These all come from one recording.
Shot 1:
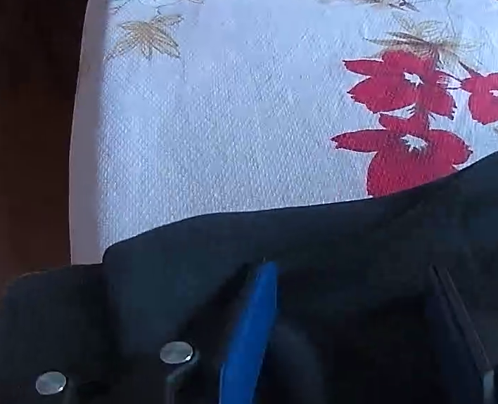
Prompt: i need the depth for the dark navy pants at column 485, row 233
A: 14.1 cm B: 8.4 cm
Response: A

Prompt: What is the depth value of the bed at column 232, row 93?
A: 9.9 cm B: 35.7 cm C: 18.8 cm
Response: C

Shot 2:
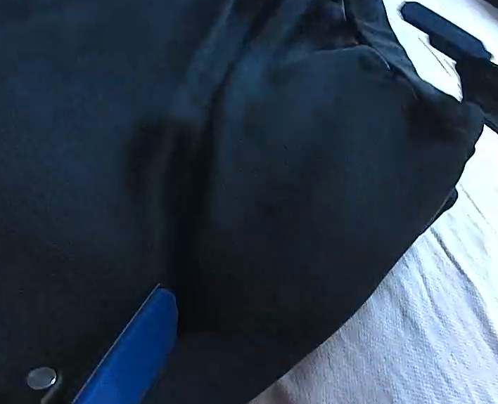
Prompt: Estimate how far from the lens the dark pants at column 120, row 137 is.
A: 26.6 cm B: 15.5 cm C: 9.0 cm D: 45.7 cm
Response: B

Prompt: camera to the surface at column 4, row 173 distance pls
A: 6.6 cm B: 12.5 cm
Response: B

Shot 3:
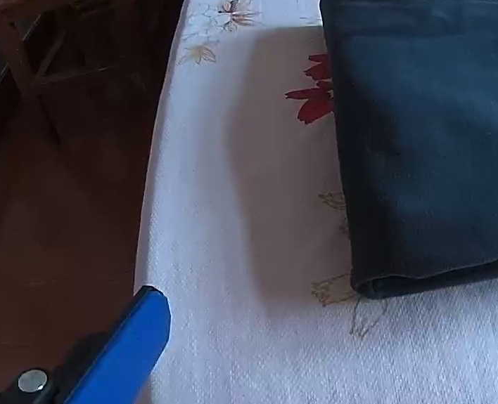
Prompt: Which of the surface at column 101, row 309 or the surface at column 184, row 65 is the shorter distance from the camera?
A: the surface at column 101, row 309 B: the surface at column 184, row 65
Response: B

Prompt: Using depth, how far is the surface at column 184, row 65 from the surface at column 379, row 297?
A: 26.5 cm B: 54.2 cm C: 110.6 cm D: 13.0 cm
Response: A

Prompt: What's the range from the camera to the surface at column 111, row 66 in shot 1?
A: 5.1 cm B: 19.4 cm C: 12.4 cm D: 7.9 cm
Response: B

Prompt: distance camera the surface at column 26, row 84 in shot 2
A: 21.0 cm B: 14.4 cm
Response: B

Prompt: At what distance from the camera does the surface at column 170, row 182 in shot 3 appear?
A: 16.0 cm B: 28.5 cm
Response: B

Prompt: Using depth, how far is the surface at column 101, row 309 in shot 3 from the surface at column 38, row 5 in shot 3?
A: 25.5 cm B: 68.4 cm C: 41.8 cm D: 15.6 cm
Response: B

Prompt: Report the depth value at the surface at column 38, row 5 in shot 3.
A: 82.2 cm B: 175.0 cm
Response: A

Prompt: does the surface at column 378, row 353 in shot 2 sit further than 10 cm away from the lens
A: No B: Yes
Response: B

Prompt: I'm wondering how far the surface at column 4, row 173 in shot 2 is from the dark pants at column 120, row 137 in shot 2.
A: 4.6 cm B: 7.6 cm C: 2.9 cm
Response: A

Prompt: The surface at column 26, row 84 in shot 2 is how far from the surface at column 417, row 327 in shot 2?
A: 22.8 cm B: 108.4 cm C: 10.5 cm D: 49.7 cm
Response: A

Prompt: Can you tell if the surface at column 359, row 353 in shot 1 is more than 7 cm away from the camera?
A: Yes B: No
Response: A

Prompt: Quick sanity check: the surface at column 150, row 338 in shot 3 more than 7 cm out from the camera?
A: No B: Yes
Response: B

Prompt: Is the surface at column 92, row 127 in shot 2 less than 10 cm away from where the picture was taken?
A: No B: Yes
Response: A

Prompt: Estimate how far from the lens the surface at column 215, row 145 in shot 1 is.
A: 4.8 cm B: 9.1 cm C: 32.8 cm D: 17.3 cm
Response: D

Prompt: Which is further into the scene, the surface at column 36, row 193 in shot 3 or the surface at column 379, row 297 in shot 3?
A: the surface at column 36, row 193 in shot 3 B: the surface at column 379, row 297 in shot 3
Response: A

